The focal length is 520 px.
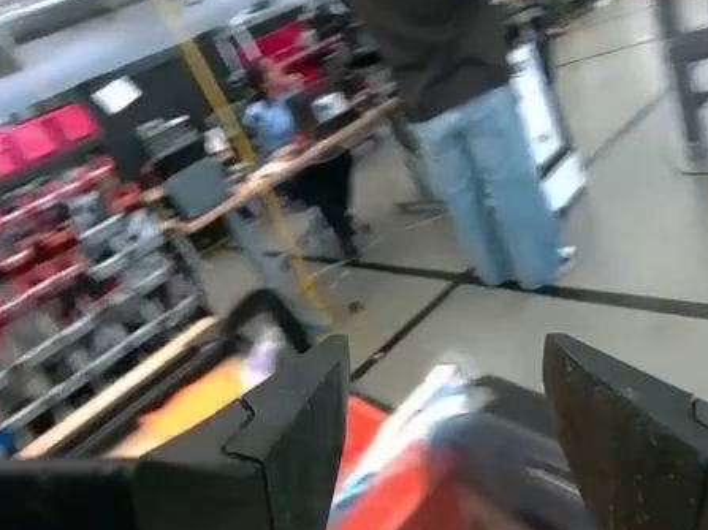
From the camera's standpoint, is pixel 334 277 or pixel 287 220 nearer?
pixel 334 277

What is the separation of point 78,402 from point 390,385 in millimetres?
1176

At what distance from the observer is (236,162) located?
7.859 ft

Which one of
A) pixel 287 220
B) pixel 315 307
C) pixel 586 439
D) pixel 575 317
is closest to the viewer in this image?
pixel 586 439

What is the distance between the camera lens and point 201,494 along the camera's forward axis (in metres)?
0.045

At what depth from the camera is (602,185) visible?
2.405 m

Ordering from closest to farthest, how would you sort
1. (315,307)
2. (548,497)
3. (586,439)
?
(586,439), (548,497), (315,307)

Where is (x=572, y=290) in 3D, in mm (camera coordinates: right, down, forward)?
(817, 94, 1843)

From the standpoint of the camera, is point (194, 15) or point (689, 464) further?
point (194, 15)

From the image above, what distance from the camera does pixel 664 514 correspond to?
2.47 inches

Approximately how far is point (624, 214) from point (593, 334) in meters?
0.777

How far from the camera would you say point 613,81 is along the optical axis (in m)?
3.570

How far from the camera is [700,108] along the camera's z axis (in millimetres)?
2058

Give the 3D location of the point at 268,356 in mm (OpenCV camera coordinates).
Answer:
(-70, 76, 430)

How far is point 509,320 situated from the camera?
1.862 meters

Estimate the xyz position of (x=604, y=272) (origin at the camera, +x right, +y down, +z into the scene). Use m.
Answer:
(0.931, 0.029, 1.824)

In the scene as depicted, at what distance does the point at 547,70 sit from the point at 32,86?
3780mm

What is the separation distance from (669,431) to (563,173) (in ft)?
7.956

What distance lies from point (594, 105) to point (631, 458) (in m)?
3.753

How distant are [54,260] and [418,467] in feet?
6.655

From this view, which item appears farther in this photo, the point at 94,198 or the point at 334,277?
the point at 334,277

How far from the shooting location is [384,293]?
2.469m

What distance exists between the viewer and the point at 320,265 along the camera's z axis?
10.406ft
